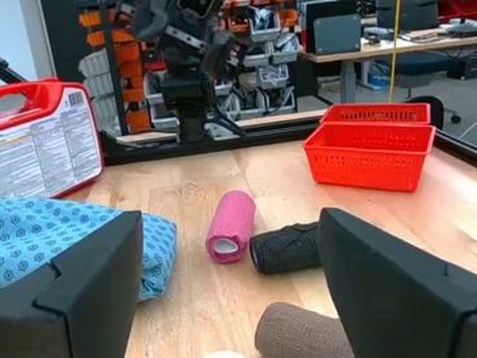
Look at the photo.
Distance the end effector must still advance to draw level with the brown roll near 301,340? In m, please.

Looks like 0.128 m.

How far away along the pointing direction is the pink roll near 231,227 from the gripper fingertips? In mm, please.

Something like 282 mm.

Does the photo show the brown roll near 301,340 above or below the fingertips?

In the photo, the brown roll near 301,340 is below the fingertips.

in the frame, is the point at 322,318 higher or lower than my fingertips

The point at 322,318 is lower in the frame.

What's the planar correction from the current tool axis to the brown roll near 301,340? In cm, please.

Go 6.4 cm right and 16.1 cm down.

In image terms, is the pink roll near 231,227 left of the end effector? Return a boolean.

false

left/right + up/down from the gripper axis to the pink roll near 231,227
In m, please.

You'd move 0.031 m right and 0.164 m down.

